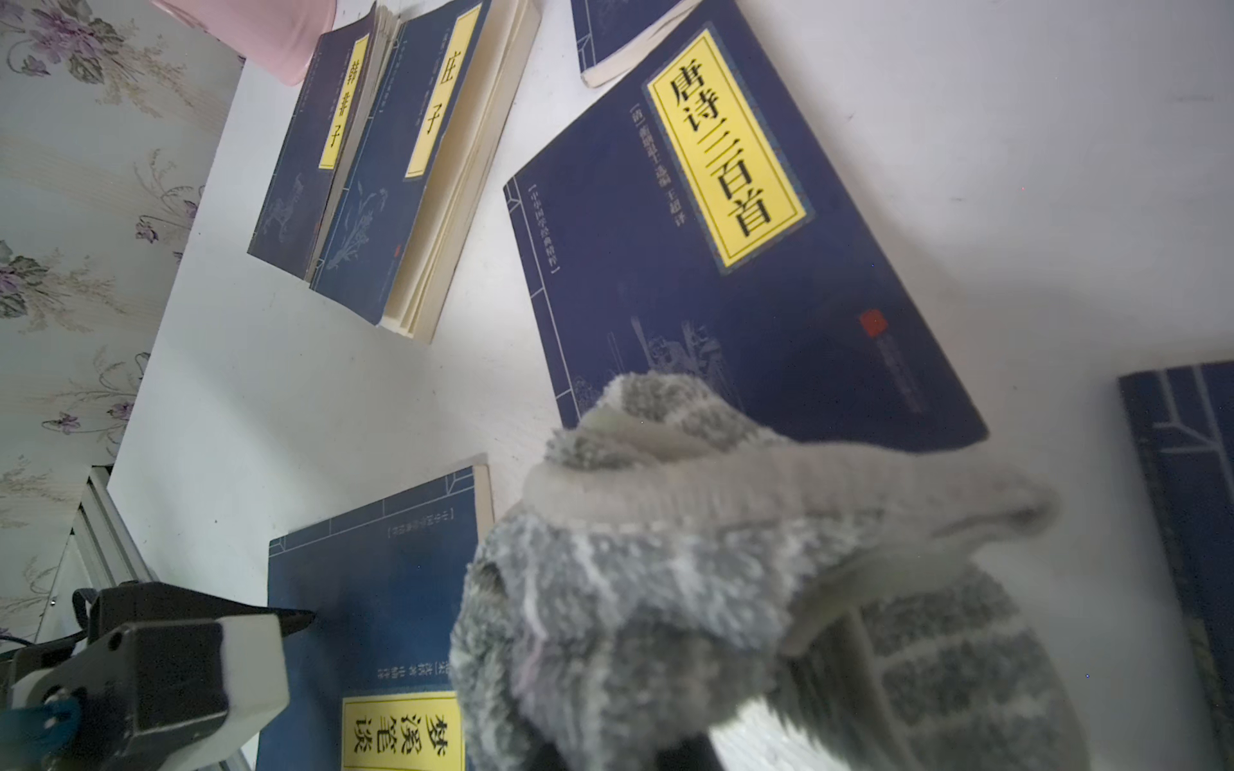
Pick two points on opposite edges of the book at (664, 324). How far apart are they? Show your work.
Actual size ≈ 13.0 cm
Endpoints: (553, 391), (857, 211)
Size in pixels = sqrt((857 - 553)^2 + (391 - 211)^2) = 353 px
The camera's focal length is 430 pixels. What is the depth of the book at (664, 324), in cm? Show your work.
Distance = focal length * actual size / size in pixels = 430 * 13.0 / 353 = 15.8 cm
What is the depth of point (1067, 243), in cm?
12.2
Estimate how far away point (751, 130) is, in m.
0.163
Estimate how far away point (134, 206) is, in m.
0.477
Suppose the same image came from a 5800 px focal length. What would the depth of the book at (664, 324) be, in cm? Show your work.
Distance = focal length * actual size / size in pixels = 5800 * 13.0 / 353 = 213.6 cm
